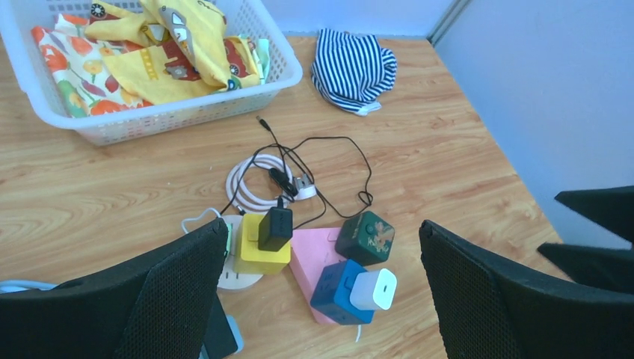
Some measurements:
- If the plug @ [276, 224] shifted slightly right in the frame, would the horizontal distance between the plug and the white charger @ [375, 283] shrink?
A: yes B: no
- A
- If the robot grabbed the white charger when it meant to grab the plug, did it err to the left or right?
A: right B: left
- A
